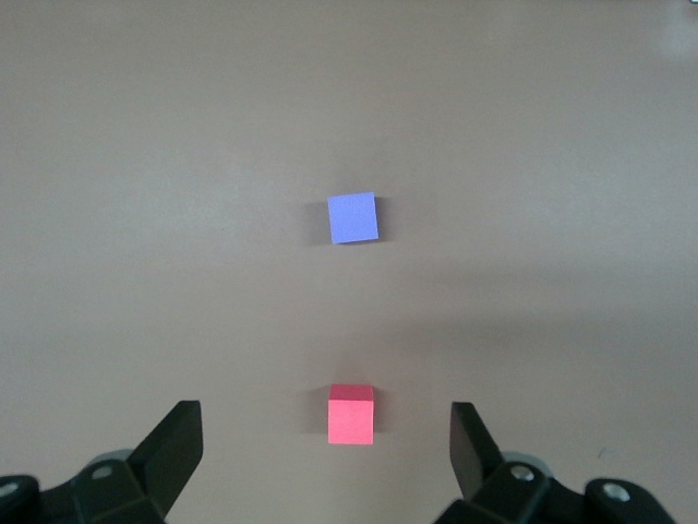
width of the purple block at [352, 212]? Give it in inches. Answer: I'd put it at 2.3 in.
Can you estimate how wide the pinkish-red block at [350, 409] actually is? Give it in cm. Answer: About 5.9 cm.
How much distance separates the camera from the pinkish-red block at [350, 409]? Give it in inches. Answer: The depth is 22.4 in.
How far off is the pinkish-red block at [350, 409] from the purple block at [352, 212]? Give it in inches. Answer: They're about 10.4 in apart.
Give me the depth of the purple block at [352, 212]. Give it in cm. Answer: Roughly 54.2 cm from the viewpoint.
